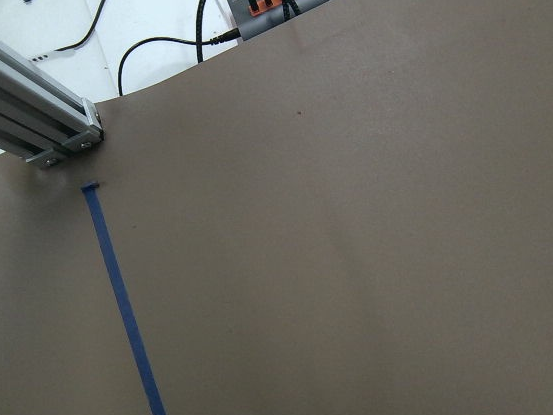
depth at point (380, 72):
36.3 cm
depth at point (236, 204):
36.4 cm
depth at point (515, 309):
31.8 cm
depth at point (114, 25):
53.6 cm
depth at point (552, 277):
31.8 cm
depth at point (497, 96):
34.5 cm
